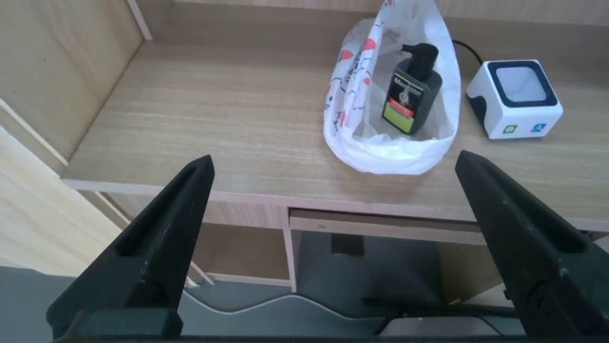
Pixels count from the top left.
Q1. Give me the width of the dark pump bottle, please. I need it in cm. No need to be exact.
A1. ~6 centimeters

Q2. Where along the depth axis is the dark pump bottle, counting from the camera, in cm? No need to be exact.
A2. ~41 centimeters

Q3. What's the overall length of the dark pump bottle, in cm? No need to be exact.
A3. ~13 centimeters

